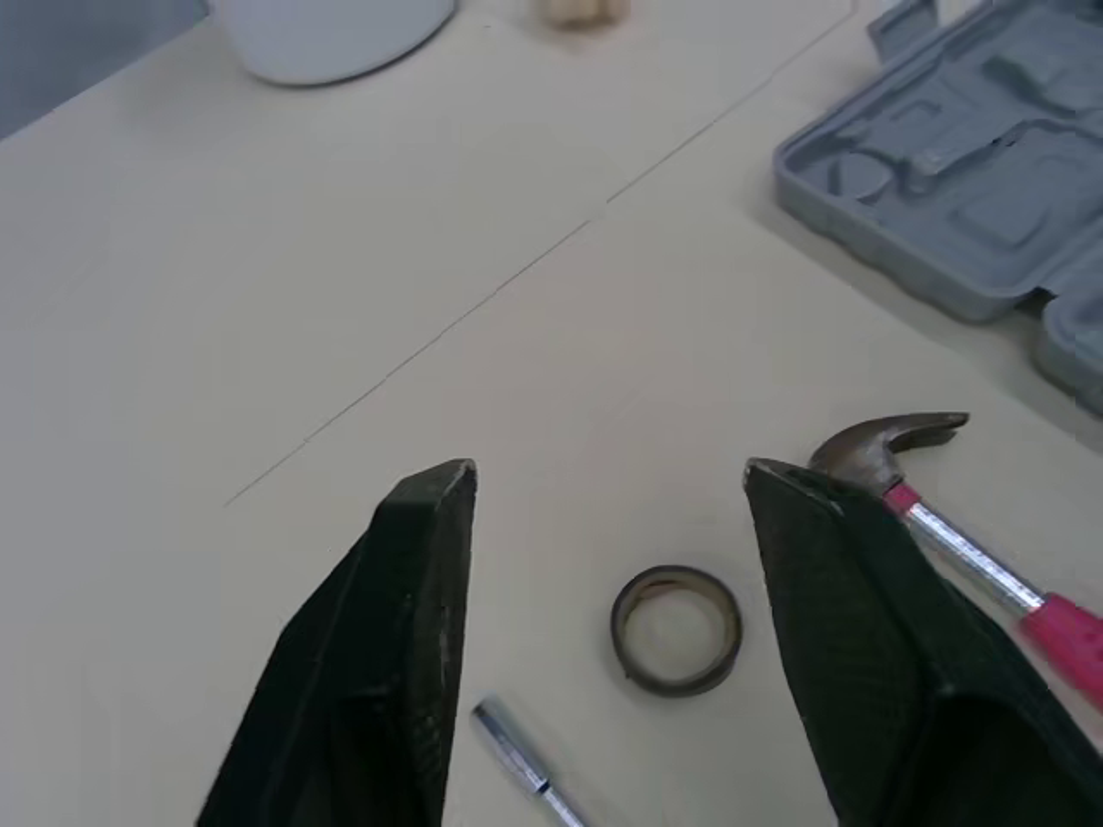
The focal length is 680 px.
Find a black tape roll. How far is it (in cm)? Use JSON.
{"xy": [657, 581], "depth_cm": 22.9}
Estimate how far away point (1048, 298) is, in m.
0.259
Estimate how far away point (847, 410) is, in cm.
25.2
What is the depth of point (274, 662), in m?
0.064
